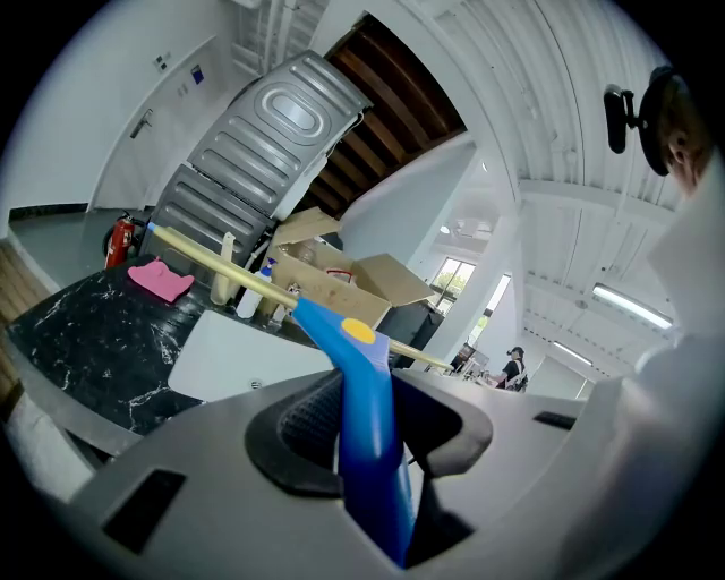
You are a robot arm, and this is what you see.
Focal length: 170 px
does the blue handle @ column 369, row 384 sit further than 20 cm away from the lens no
